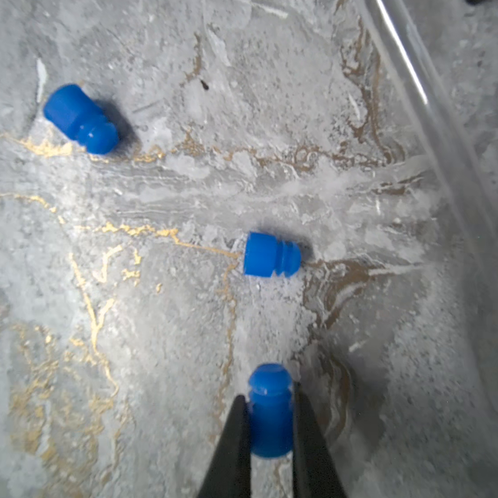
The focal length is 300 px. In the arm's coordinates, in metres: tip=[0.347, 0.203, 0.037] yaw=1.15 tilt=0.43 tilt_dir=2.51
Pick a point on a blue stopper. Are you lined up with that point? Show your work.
Blue stopper: at (73, 112)
Where the gripper would land: (281, 415)
Gap right in the picture ~ -0.070 m
Gap up in the picture ~ 0.091 m
Picture right, in the arm's axes = (cos(yaw), sin(yaw)) = (cos(1.15), sin(1.15)) = (0.408, 0.913)
Picture up, in the arm's axes = (-sin(yaw), cos(yaw)) = (-0.913, 0.408)
Move = gap right * picture right + gap up * picture up = -0.070 * (0.408, 0.913) + 0.091 * (-0.913, 0.408) = (-0.112, -0.027) m
Target = tip + move = (0.347, 0.203) + (-0.112, -0.027) = (0.235, 0.176) m
Distance to move = sqrt((-0.112)**2 + (-0.027)**2) = 0.115 m
Lined up (within 0.02 m)? 0.115 >= 0.02, so no
